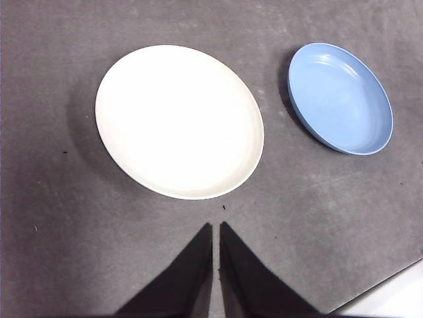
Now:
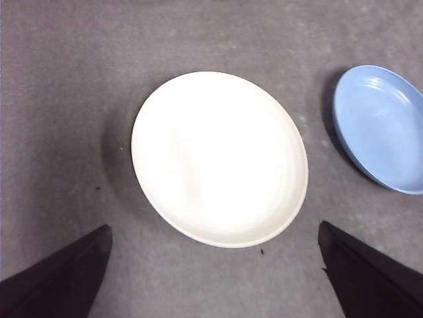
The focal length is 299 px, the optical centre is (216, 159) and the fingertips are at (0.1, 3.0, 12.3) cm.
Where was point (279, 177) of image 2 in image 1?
[238, 142]
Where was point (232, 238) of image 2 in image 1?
[194, 193]
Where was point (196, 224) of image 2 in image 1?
[161, 183]
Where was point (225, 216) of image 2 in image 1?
[188, 176]
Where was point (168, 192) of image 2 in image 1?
[134, 154]
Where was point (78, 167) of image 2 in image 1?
[46, 133]
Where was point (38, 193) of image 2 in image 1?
[6, 156]
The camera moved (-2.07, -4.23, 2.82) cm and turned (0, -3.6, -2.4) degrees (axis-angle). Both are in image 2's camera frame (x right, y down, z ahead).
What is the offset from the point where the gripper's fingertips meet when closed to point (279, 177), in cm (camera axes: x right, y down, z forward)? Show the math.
Match in image 1: (238, 142)
Lens distortion: small
Without the rotation = (238, 142) rotated by (0, 3.6, 2.4) degrees = (258, 143)
Shift in y = 143 - 177 = -34 px
Pixels from centre = 143 - 159 = -16 px
Depth = (focal length * move down - pixels from centre * move ahead) / shift = (299 * (-4.23) - (-16) * 2.82) / (-34) = (-1264.77 - (-45.12)) / (-34) = -1219.65 / (-34) = 35.9 cm
Right of the camera = (x - centre x) * depth / focal length = (279 - 216) * 35.9 / 299 = 7.6 cm
Down from the camera = (y - centre y) * depth / focal length = (177 - 159) * 35.9 / 299 = 2.2 cm
Offset = (right, down, depth) - fingertips = (7.6, 2.2, 35.9) - (0.1, 3.0, 12.3) = (7.5, -0.8, 23.6) cm
Between the fingers? no
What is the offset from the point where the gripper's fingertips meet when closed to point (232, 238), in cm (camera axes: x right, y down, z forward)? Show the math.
Match in image 1: (194, 193)
Lens distortion: small
Without the rotation = (194, 193) rotated by (0, 3.6, 2.4) degrees = (211, 192)
Shift in y = 192 - 238 = -46 px
Pixels from centre = 192 - 159 = 33 px
Depth = (focal length * move down - pixels from centre * move ahead) / shift = (299 * (-4.23) - 33 * 2.82) / (-46) = (-1264.77 - 93.06) / (-46) = -1357.83 / (-46) = 29.5 cm
Right of the camera = (x - centre x) * depth / focal length = (232 - 216) * 29.5 / 299 = 1.6 cm
Down from the camera = (y - centre y) * depth / focal length = (238 - 159) * 29.5 / 299 = 7.8 cm
Offset = (right, down, depth) - fingertips = (1.6, 7.8, 29.5) - (0.1, 3.0, 12.3) = (1.5, 4.8, 17.2) cm
Between the fingers? no
